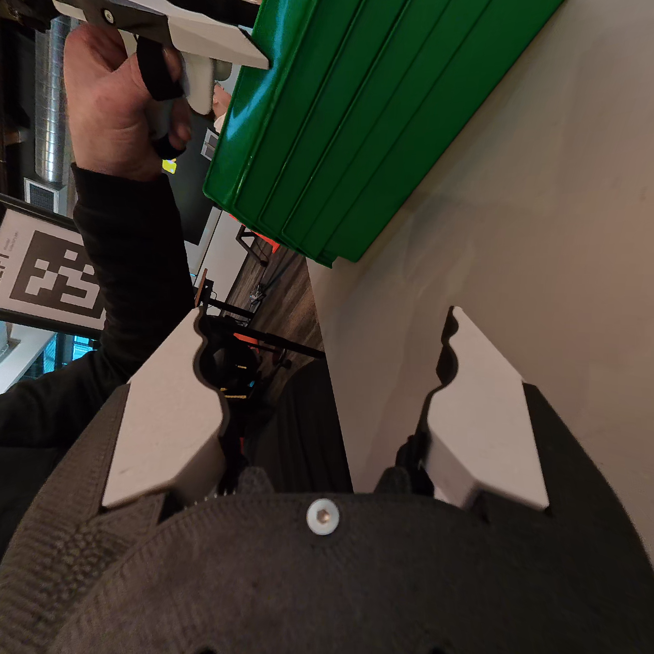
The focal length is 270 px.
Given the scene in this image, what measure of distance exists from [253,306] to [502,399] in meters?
3.816

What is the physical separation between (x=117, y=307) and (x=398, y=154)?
1.145ft

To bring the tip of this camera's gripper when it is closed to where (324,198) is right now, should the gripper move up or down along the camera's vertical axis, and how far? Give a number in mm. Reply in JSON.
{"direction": "up", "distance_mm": 114}

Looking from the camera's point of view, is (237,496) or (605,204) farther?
(605,204)

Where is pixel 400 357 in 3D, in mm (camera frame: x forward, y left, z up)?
(230, -62, -26)

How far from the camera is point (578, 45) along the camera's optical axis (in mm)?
183

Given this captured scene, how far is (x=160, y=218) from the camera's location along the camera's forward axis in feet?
0.974

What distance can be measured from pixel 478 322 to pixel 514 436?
129 mm

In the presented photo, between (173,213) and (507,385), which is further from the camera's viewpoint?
(173,213)

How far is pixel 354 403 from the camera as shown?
0.262 meters

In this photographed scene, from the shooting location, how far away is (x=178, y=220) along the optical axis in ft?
1.065

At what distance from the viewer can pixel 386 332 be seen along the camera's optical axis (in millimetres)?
255

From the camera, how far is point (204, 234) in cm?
483.4

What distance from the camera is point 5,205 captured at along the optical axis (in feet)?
1.803

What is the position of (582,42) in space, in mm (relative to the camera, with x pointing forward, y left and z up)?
(181, -169, 188)

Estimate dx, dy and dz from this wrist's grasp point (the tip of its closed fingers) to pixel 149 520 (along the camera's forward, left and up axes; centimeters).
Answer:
(-10.1, 3.4, -5.1)

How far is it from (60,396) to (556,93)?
57.8 cm

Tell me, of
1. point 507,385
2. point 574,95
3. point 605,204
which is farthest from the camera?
point 574,95

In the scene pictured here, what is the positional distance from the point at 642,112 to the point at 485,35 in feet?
0.449

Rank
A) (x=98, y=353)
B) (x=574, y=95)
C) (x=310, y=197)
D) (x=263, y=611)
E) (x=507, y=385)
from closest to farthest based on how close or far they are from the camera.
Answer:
(x=263, y=611) < (x=507, y=385) < (x=574, y=95) < (x=310, y=197) < (x=98, y=353)

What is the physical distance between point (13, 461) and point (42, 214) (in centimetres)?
54.2

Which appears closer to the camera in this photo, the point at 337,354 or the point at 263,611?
the point at 263,611

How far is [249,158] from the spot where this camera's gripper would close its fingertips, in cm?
17.4

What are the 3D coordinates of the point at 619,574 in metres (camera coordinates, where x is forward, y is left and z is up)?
(0.046, -0.049, -0.042)

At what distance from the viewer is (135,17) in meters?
0.177

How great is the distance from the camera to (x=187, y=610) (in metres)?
0.039

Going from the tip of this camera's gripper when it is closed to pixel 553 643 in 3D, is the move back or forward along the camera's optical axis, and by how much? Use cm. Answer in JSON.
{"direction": "back", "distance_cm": 11.5}
